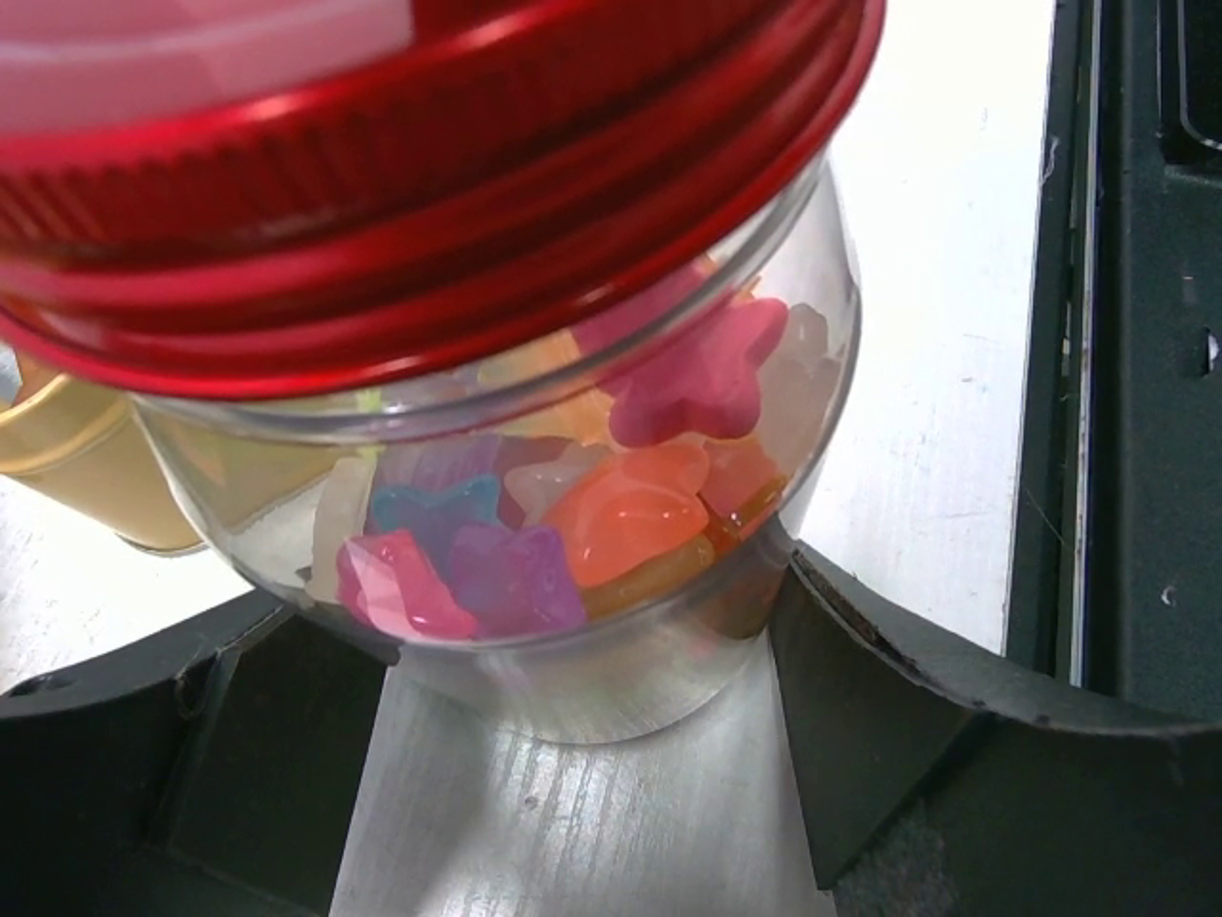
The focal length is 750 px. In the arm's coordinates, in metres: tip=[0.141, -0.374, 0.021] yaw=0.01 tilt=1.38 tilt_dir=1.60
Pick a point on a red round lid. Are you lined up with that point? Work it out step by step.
Red round lid: at (417, 211)
Spot straight below the gripper: (588, 571)
Error right in the picture: about 0.005 m (measured parallel to the ground, though from here the point appears left of the landing spot)
Error up in the picture: about -0.021 m (measured parallel to the ground, though from here the point appears above the landing spot)
Picture right, in the arm's axes = (cos(yaw), sin(yaw)) = (cos(0.01), sin(0.01)) = (1.000, 0.010)
Picture up, in the arm's axes = (-sin(yaw), cos(yaw)) = (-0.010, 1.000)
Move = error right * picture right + error up * picture up = 0.005 * (1.000, 0.010) + (-0.021) * (-0.010, 1.000) = (0.005, -0.021) m
Target = tip + move = (0.141, -0.374) + (0.005, -0.021) = (0.146, -0.395) m
Length of the move = sqrt(0.005^2 + (-0.021)^2) = 0.022 m
Lined up (within 0.02 m)? 0.022 >= 0.02, so no
